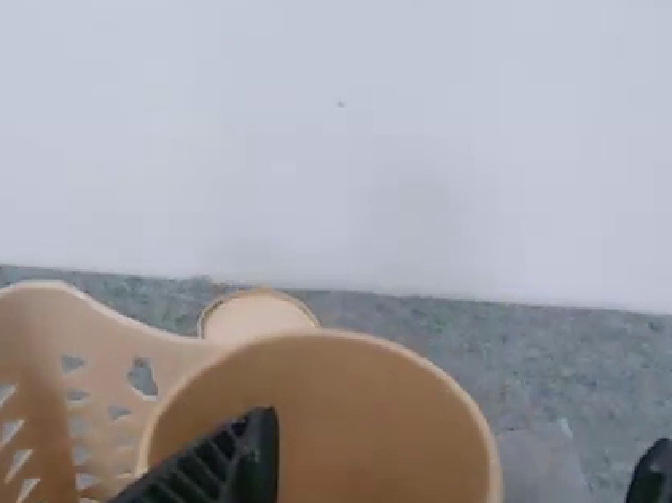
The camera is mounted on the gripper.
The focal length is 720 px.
Question: Of the two, the spot at pixel <596, 231> and the spot at pixel <59, 382>, which one is farther back? Reply in plain English.
Answer: Of the spot at pixel <596, 231> and the spot at pixel <59, 382>, the one with the larger depth is the spot at pixel <596, 231>.

Question: Please report the distance between the lens and the spot at pixel <371, 126>. Reply in plain English.
Answer: Relative to the camera, the spot at pixel <371, 126> sits at a depth of 41.2 cm.

Question: Distance, the spot at pixel <188, 70> to the spot at pixel <59, 382>? Reply in plain English.
Answer: A string stretched from the spot at pixel <188, 70> to the spot at pixel <59, 382> would measure 20.9 cm.

Question: How far is the spot at pixel <596, 231> located from the spot at pixel <86, 53>? Reply in plain English.
Answer: The actual distance between the spot at pixel <596, 231> and the spot at pixel <86, 53> is close to 32.4 cm.

Question: Give me the range from the camera to the spot at pixel <67, 72>. Reply in plain English.
Answer: Seen from the camera, the spot at pixel <67, 72> lies at a depth of 38.0 cm.

Question: Please report the distance between the lens and the spot at pixel <86, 53>. Reply in plain English.
Answer: The spot at pixel <86, 53> lies at roughly 37.5 cm from the camera.

Question: What distance separates the spot at pixel <551, 144> from the camera? Reply in plain English.
Answer: Measured from the camera, the spot at pixel <551, 144> is 42.5 cm away.

Question: Compute the norm of the vector from the spot at pixel <67, 72> to the spot at pixel <551, 144>. Reply in plain English.
Answer: distance from the spot at pixel <67, 72> to the spot at pixel <551, 144> is roughly 27.1 cm

